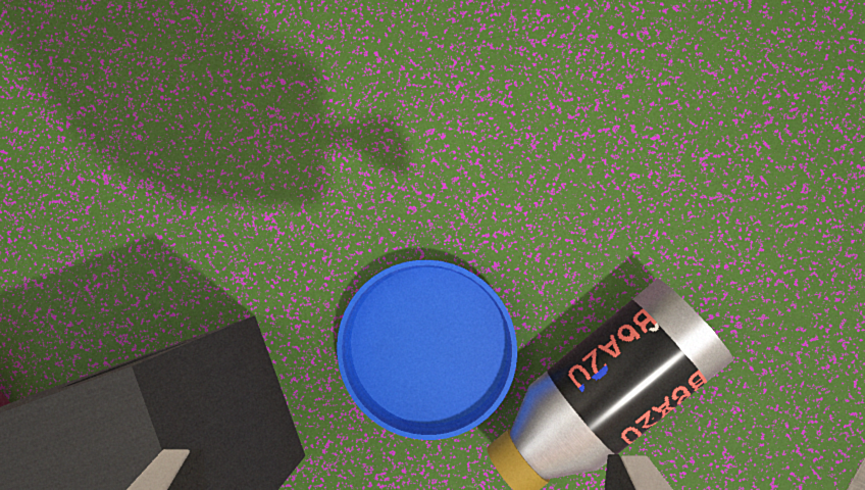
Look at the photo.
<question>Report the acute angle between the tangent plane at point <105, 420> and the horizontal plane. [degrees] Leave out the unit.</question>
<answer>0</answer>
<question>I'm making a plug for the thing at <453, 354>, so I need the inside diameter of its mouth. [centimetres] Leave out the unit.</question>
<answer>8.4</answer>
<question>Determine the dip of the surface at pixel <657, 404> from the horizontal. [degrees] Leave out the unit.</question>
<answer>32</answer>
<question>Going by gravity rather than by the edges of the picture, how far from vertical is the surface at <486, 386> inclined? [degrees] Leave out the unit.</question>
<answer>90</answer>
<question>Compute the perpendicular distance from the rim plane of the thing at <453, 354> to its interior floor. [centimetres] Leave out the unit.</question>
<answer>1.2</answer>
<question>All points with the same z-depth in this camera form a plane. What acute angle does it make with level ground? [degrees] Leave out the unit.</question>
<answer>6</answer>
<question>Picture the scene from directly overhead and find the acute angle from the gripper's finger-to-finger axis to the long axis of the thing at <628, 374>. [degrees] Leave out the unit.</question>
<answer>42</answer>
